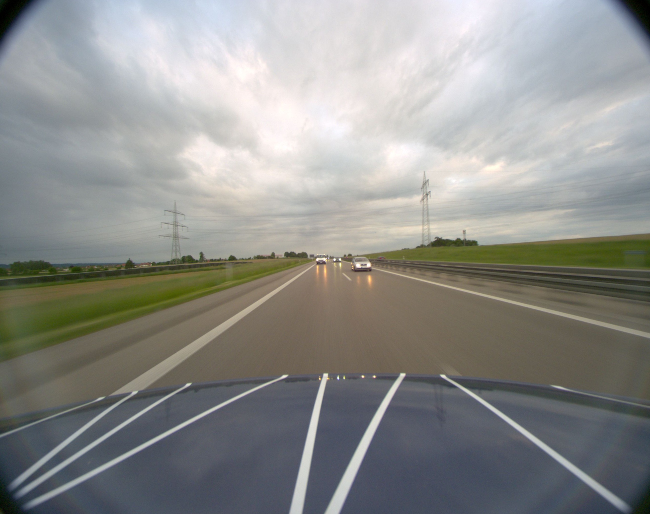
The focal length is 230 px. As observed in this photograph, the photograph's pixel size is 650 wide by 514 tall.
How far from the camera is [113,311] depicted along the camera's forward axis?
26.2 feet

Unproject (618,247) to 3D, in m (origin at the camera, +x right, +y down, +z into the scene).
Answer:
(31.64, -1.27, 24.69)

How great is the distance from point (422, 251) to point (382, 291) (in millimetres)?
67538

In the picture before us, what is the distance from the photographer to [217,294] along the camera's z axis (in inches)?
439

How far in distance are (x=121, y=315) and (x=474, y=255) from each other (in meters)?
49.6

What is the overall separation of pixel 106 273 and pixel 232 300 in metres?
82.5

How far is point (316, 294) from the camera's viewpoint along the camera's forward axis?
1008cm

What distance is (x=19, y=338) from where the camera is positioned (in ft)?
18.1

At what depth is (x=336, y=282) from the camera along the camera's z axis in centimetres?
1442

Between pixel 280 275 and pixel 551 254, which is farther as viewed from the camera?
pixel 551 254

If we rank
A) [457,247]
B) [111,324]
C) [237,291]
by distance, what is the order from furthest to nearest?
[457,247], [237,291], [111,324]

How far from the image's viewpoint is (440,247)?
226 ft

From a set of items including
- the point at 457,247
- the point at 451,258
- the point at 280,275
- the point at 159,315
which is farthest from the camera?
the point at 457,247

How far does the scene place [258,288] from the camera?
12.6 meters

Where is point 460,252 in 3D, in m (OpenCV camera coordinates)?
(28.30, -1.50, 48.22)

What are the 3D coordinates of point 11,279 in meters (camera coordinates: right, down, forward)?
(-79.58, 5.00, 57.69)

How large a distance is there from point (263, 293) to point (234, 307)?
295 cm

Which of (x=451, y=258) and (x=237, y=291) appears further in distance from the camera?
(x=451, y=258)

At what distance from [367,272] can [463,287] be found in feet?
34.0

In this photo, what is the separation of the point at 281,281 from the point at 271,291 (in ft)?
15.6

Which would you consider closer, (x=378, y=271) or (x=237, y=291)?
(x=237, y=291)

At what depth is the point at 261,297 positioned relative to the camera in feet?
32.6

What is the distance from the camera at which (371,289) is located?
35.6 ft
